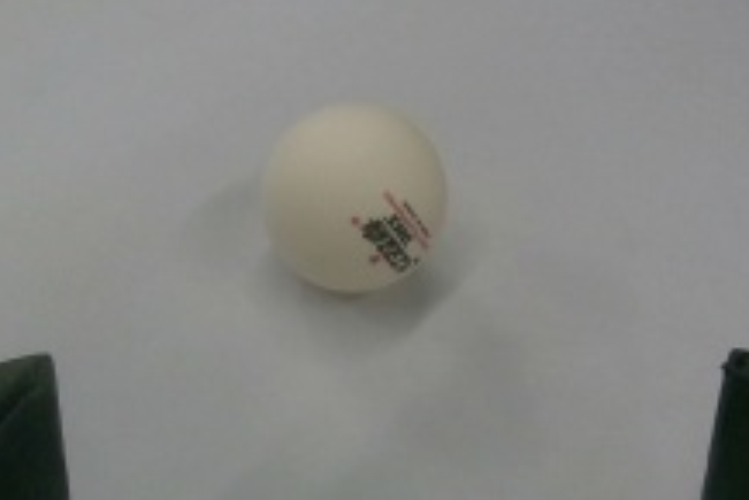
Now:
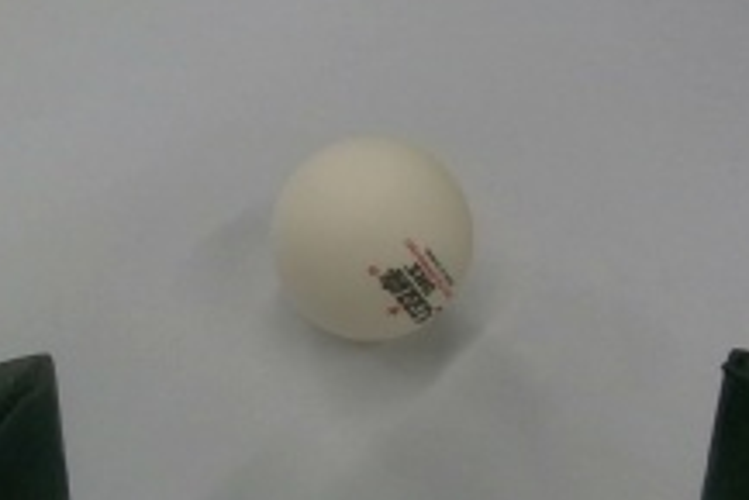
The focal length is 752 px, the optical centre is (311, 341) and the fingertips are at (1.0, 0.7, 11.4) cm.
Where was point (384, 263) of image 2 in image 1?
[365, 214]
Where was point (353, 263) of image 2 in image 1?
[337, 215]
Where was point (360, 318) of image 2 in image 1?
[344, 269]
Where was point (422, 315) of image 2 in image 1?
[402, 264]
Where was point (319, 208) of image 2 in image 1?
[304, 166]
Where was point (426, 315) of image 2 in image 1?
[405, 265]
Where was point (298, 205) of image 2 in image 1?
[284, 164]
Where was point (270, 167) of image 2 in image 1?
[259, 141]
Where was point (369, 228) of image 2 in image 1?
[351, 183]
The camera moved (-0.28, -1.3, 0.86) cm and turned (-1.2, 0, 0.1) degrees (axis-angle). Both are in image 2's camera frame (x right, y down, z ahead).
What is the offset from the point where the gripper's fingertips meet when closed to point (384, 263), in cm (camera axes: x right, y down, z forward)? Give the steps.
In image 1: (365, 214)
Lens distortion: small
Without the rotation = (365, 214) rotated by (1.2, 0, -0.1) degrees = (365, 198)
Shift in y = 198 - 263 = -65 px
Pixels from centre = 198 - 341 = -143 px
Depth = (focal length × move down - pixels from centre × move ahead) / shift = (752 × (-1.3) - (-143) × 0.86) / (-65) = (-977.6 - (-122.98)) / (-65) = -854.62 / (-65) = 13.1 cm
Right of the camera = (x - centre x) × depth / focal length = (384 - 311) × 13.1 / 752 = 1.3 cm
Down from the camera = (y - centre y) × depth / focal length = (263 - 341) × 13.1 / 752 = -1.4 cm
From the fingertips = (right, down, depth) - fingertips = (1.3, -1.4, 13.1) - (1.0, 0.7, 11.4) = (0.3, -2.1, 1.7) cm
Between the fingers? no
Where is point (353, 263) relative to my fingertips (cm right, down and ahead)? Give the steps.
In image 1: (337, 215)
Lens distortion: small
Without the rotation = (337, 215) rotated by (1.2, 0, -0.1) degrees = (337, 199)
Shift in y = 199 - 263 = -64 px
Pixels from centre = 199 - 341 = -142 px
Depth = (focal length × move down - pixels from centre × move ahead) / shift = (752 × (-1.3) - (-142) × 0.86) / (-64) = (-977.6 - (-122.12)) / (-64) = -855.48 / (-64) = 13.4 cm
Right of the camera = (x - centre x) × depth / focal length = (353 - 311) × 13.4 / 752 = 0.7 cm
Down from the camera = (y - centre y) × depth / focal length = (263 - 341) × 13.4 / 752 = -1.4 cm
From the fingertips = (right, down, depth) - fingertips = (0.7, -1.4, 13.4) - (1.0, 0.7, 11.4) = (-0.3, -2.1, 2.0) cm
Between the fingers? no
